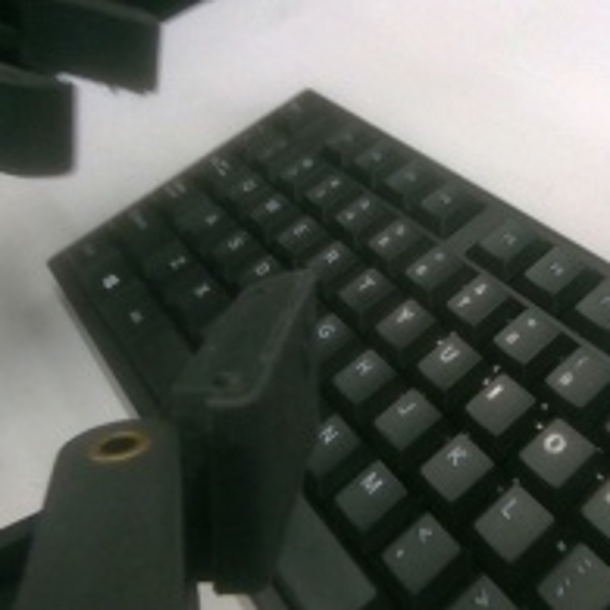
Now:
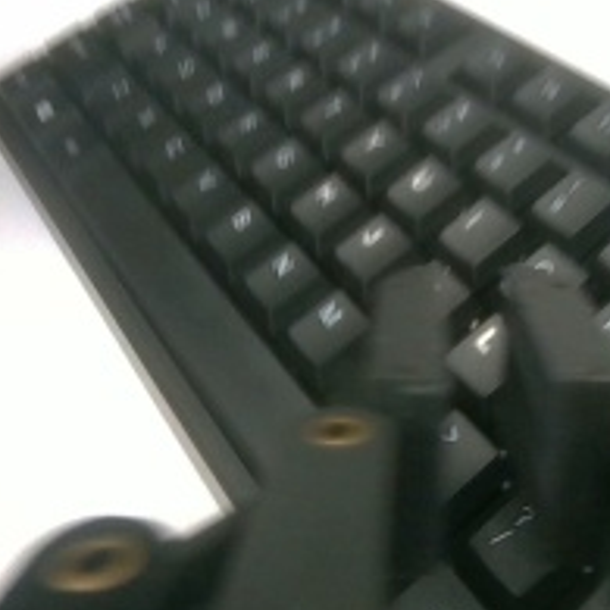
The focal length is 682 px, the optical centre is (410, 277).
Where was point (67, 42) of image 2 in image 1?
[126, 212]
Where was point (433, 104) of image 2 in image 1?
[456, 281]
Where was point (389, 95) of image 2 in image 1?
[415, 269]
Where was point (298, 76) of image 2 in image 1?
[335, 250]
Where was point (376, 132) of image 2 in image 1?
[406, 310]
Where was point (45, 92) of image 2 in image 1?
[110, 261]
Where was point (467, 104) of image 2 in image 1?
[484, 279]
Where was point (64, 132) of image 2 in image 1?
[128, 302]
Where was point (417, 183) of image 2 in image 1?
[444, 355]
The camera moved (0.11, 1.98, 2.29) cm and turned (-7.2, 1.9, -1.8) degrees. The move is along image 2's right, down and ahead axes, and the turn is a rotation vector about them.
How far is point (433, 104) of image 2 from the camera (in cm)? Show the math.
In image 1: (456, 281)
Lens distortion: small
Without the rotation = (456, 281) rotated by (7.2, -1.9, 1.8) degrees = (435, 196)
Shift in y = 196 - 104 = 92 px
Pixels from centre = 196 - 277 = -81 px
Depth = (focal length · move down - pixels from centre · move ahead) / shift = (682 · 1.98 - (-81) · 2.29) / 92 = (1350.36 - (-185.49)) / 92 = 1535.85 / 92 = 16.7 cm
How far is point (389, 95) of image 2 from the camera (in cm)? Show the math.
In image 1: (415, 269)
Lens distortion: small
Without the rotation = (415, 269) rotated by (7.2, -1.9, 1.8) degrees = (394, 183)
Shift in y = 183 - 95 = 88 px
Pixels from centre = 183 - 277 = -94 px
Depth = (focal length · move down - pixels from centre · move ahead) / shift = (682 · 1.98 - (-94) · 2.29) / 88 = (1350.36 - (-215.26)) / 88 = 1565.62 / 88 = 17.8 cm
